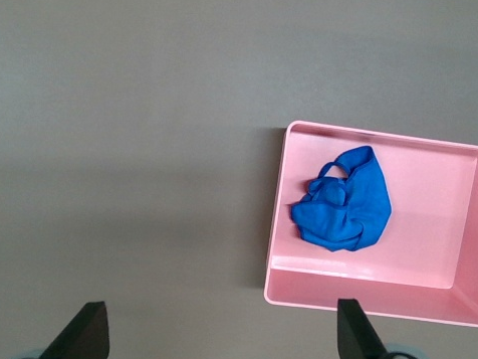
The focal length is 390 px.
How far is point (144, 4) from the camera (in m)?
0.56
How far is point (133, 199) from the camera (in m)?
0.59
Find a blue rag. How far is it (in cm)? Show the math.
Position in the image: (342, 213)
Edges: (296, 224), (386, 186)
Span in pixels = √((386 − 296)² + (224 − 186)²) = 98 px
Actual span ≈ 14.7 cm
Distance = focal length × actual span ÷ span in pixels = 390 × 14.7 ÷ 98 = 58.5 cm
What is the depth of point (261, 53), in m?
0.57
